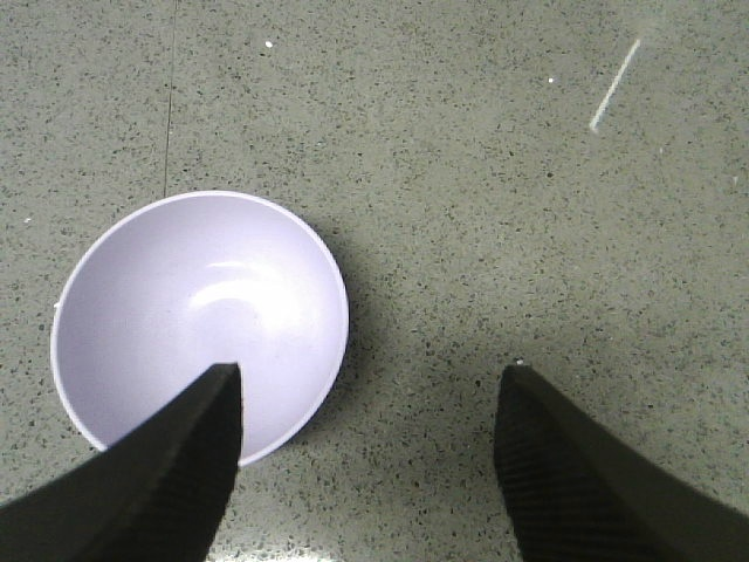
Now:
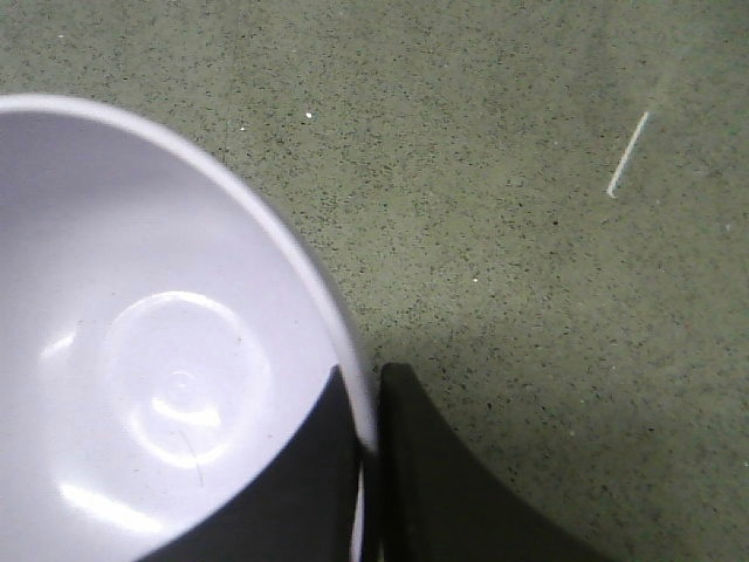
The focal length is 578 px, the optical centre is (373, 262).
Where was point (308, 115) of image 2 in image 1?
[268, 44]
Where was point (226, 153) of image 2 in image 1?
[173, 91]
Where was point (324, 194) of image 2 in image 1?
[290, 141]
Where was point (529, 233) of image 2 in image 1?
[521, 187]
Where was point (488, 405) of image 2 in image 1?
[476, 382]
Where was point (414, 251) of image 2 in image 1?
[394, 208]
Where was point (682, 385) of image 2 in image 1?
[683, 356]
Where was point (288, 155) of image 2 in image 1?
[246, 93]
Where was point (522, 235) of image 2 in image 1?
[513, 190]
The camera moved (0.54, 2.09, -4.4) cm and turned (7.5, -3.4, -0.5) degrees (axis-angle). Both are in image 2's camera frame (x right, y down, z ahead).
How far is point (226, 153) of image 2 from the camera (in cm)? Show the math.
Match in image 1: (173, 91)
Lens distortion: small
Corrected for the turn = (173, 91) rotated by (-7.5, 3.4, 0.5) degrees = (217, 171)
Disparity in y = 171 - 153 = 18 px
Pixels from centre = 171 - 262 = -91 px
Depth = (focal length * move down - pixels from centre * move ahead) / disparity = (578 * 2.09 - (-91) * (-4.4)) / 18 = (1208.02 - 400.4) / 18 = 807.62 / 18 = 44.9 cm
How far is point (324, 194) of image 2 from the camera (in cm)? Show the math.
Match in image 1: (290, 141)
Lens distortion: small
Corrected for the turn = (290, 141) rotated by (-7.5, 3.4, 0.5) degrees = (327, 218)
Disparity in y = 218 - 194 = 24 px
Pixels from centre = 218 - 262 = -44 px
Depth = (focal length * move down - pixels from centre * move ahead) / disparity = (578 * 2.09 - (-44) * (-4.4)) / 24 = (1208.02 - 193.6) / 24 = 1014.42 / 24 = 42.3 cm
